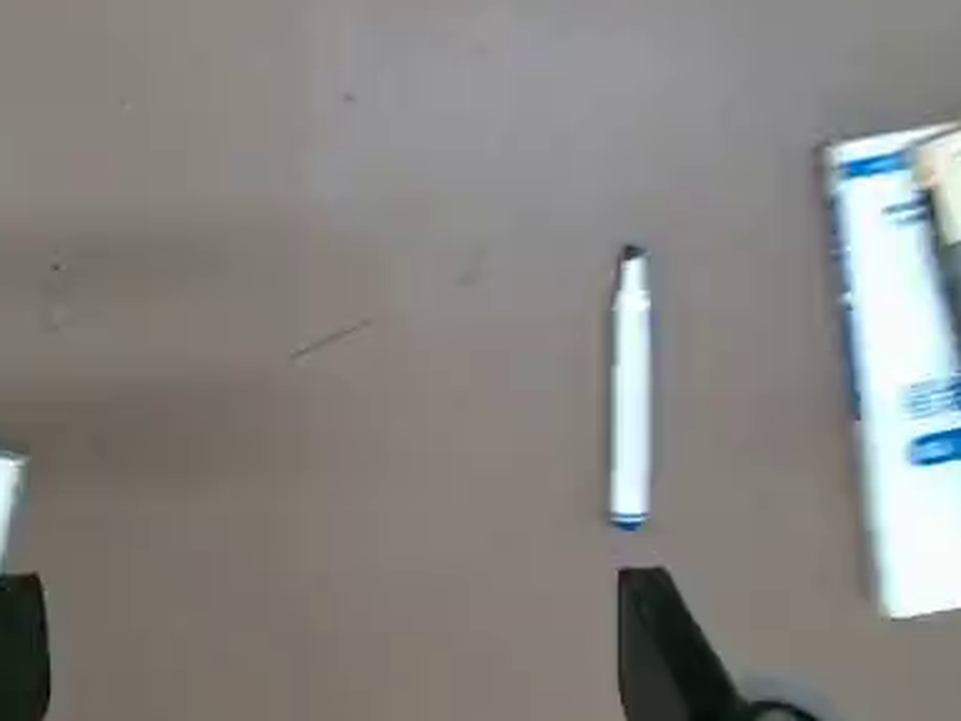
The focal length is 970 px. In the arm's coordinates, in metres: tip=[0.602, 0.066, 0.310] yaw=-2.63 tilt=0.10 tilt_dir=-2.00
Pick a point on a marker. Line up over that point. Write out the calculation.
Marker: at (631, 299)
Where the gripper would land: (328, 313)
Gap right in the picture ~ 0.143 m
Gap up in the picture ~ 0.004 m
Picture right, in the arm's axes = (cos(yaw), sin(yaw)) = (cos(-2.63), sin(-2.63)) = (-0.872, -0.490)
Picture up, in the arm's axes = (-sin(yaw), cos(yaw)) = (0.490, -0.872)
Move = gap right * picture right + gap up * picture up = 0.143 * (-0.872, -0.490) + 0.004 * (0.490, -0.872) = (-0.123, -0.074) m
Target = tip + move = (0.602, 0.066) + (-0.123, -0.074) = (0.479, -0.008) m
Length of the move = sqrt((-0.123)**2 + (-0.074)**2) = 0.144 m
Already lined up (within 0.02 m)? 0.144 >= 0.02, so no
